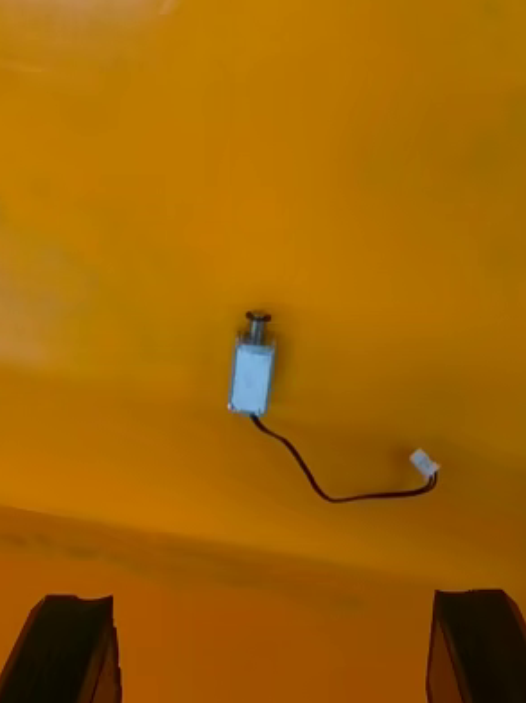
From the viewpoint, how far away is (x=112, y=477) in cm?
22.3

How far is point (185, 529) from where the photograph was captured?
23.2cm

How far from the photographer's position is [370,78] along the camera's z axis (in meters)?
0.163

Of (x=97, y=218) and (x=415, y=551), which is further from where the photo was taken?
(x=415, y=551)

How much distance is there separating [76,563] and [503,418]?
0.135m

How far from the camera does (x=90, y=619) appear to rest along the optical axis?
10.0 centimetres

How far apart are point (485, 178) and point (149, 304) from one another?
0.311 ft

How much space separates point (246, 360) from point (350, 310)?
0.032 metres

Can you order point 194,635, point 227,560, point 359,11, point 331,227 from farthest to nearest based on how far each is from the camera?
point 227,560
point 194,635
point 331,227
point 359,11

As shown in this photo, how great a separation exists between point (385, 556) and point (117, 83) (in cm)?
16.7

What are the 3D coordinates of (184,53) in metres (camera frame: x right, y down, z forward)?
(-0.019, -0.070, 0.161)

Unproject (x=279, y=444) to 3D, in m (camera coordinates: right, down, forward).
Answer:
(0.005, 0.028, 0.216)

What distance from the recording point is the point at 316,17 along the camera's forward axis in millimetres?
156

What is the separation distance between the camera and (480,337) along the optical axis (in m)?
0.196

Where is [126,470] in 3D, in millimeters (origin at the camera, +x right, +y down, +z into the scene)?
(-42, 36, 222)

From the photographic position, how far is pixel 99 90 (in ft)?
0.544

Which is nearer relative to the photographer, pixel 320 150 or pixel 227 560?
pixel 320 150

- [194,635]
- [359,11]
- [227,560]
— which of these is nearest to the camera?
[359,11]

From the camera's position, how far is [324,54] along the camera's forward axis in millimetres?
160

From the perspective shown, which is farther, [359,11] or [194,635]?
[194,635]

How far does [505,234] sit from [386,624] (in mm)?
126

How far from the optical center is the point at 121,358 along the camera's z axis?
7.97 inches

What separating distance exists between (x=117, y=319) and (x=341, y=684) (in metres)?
0.120
